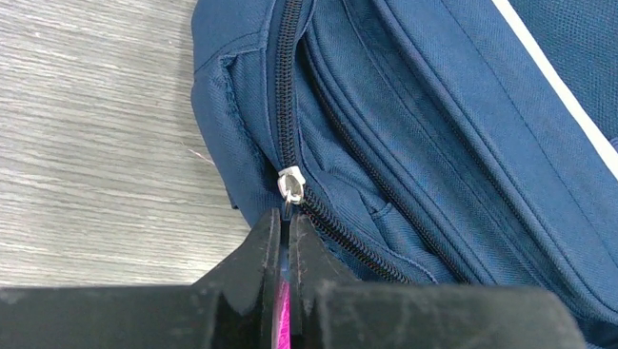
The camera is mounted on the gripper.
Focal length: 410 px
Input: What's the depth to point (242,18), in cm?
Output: 16.1 cm
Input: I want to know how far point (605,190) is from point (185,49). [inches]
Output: 9.0 in
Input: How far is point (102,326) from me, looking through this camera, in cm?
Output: 3.2 cm
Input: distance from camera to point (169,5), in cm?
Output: 23.7 cm
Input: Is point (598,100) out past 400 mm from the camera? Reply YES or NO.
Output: NO
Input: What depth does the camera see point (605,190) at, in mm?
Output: 190 mm
